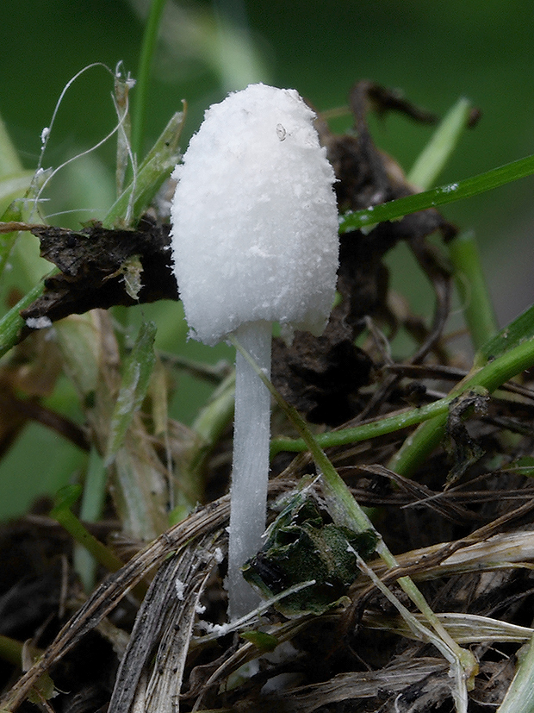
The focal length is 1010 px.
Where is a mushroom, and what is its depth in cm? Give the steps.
Location: (253, 269)
Edge pixels: (240, 614), (257, 88)
Span in pixels = √((257 - 240)² + (614 - 88)²) = 526 px
Physical span ≈ 3.6 cm
Depth = focal length × physical span / span in pixels = 1010 × 3.6 / 526 = 6.9 cm
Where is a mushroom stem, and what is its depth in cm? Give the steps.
Location: (249, 462)
Edge pixels: (241, 615), (257, 322)
Span in pixels = √((257 - 241)² + (615 - 322)²) = 293 px
Physical span ≈ 2.1 cm
Depth = focal length × physical span / span in pixels = 1010 × 2.1 / 293 = 7.2 cm
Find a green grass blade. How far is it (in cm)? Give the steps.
Location: (363, 429)
Edge pixels: (270, 452), (448, 409)
Span in pixels = √((448 - 270)² + (452 - 409)²) = 183 px
Physical span ≈ 1.5 cm
Depth = focal length × physical span / span in pixels = 1010 × 1.5 / 183 = 8.3 cm
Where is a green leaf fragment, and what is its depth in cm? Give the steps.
Location: (132, 389)
Edge pixels: (108, 465), (151, 322)
Span in pixels = √((151 - 108)² + (465 - 322)²) = 149 px
Physical span ≈ 1.3 cm
Depth = focal length × physical span / span in pixels = 1010 × 1.3 / 149 = 8.8 cm
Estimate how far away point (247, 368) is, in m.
0.074
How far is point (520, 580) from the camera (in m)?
0.076
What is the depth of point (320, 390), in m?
0.090
